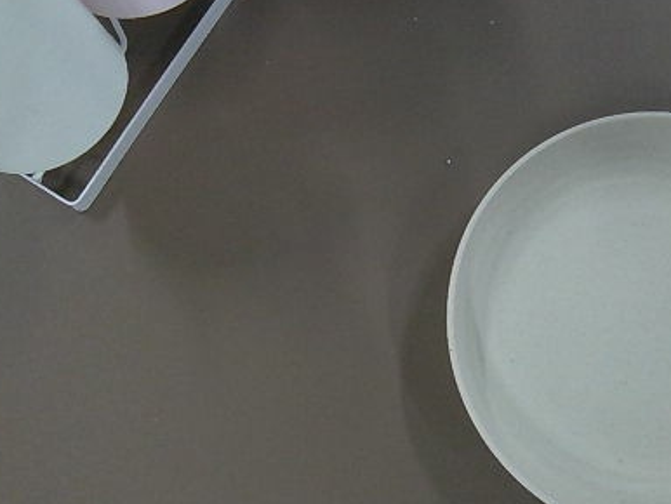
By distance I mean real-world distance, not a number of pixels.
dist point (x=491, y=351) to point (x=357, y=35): 176 mm
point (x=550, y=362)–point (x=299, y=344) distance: 122 mm
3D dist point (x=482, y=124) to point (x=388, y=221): 69 mm
